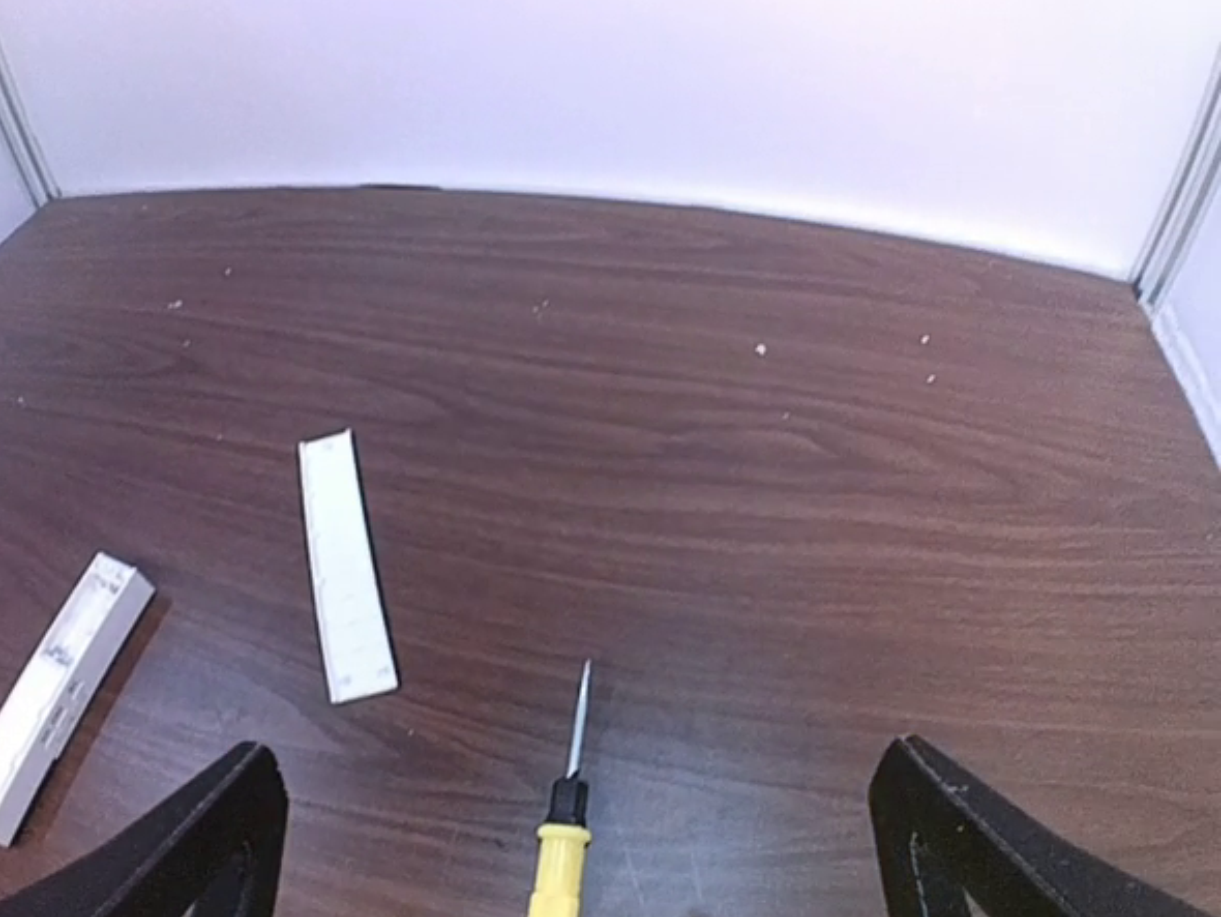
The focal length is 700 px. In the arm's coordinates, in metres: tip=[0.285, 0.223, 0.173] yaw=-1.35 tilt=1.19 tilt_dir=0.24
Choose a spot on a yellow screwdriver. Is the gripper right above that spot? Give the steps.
Yellow screwdriver: pixel (580, 858)
Where the gripper would land: (610, 895)
Error right in the picture ≈ -0.009 m
Error up in the picture ≈ 0.013 m
Picture right, in the arm's axes = (cos(yaw), sin(yaw)) = (cos(-1.35), sin(-1.35)) = (0.219, -0.976)
Picture up, in the arm's axes = (-sin(yaw), cos(yaw)) = (0.976, 0.219)
Move = error right × picture right + error up × picture up = -0.009 × (0.219, -0.976) + 0.013 × (0.976, 0.219) = (0.011, 0.012) m
Goal = tip + move = (0.285, 0.223) + (0.011, 0.012) = (0.296, 0.235) m
Length of the move = √(0.011² + 0.012²) = 0.016 m
Lined up (within 0.02 m)? 0.016 < 0.02, so yes
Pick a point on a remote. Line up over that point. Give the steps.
Remote: pixel (54, 692)
Where the gripper would land: (610, 895)
Error right in the picture ≈ -0.241 m
Error up in the picture ≈ 0.055 m
Picture right, in the arm's axes = (cos(yaw), sin(yaw)) = (cos(-1.35), sin(-1.35)) = (0.219, -0.976)
Picture up, in the arm's axes = (-sin(yaw), cos(yaw)) = (0.976, 0.219)
Move = error right × picture right + error up × picture up = -0.241 × (0.219, -0.976) + 0.055 × (0.976, 0.219) = (0.001, 0.247) m
Goal = tip + move = (0.285, 0.223) + (0.001, 0.247) = (0.286, 0.470) m
Length of the move = √(0.001² + 0.247²) = 0.247 m
Lined up before moving (within 0.02 m)? 0.247 ≥ 0.02, so no
